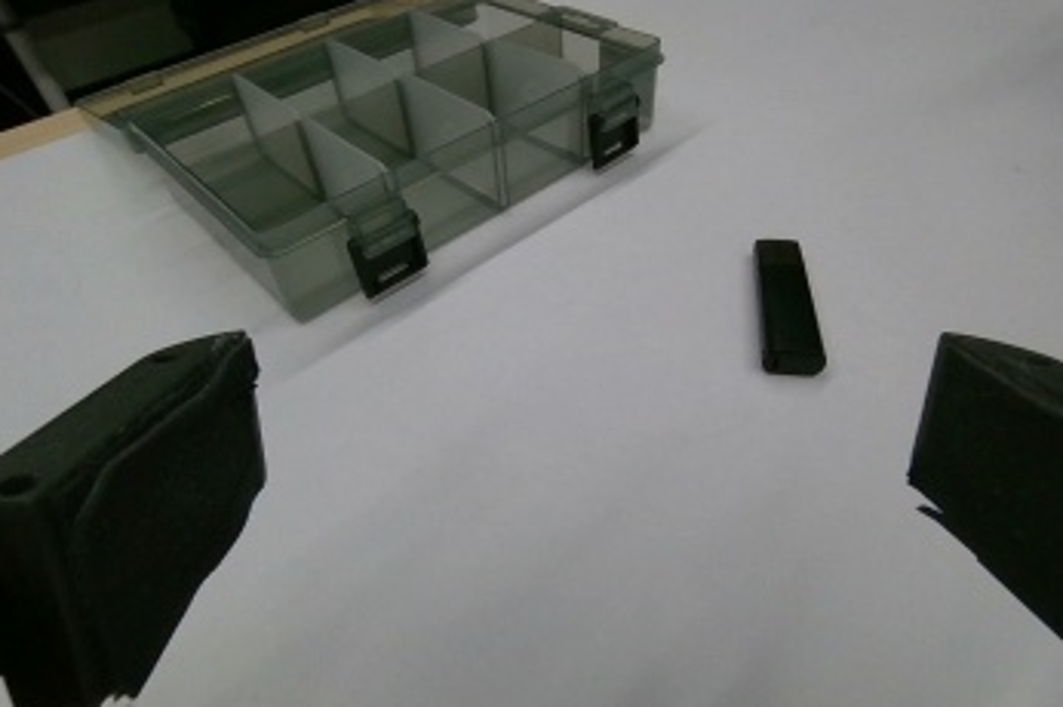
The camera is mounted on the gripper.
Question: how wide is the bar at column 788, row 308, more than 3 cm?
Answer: No.

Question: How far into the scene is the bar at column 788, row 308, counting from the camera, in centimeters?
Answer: 21.6

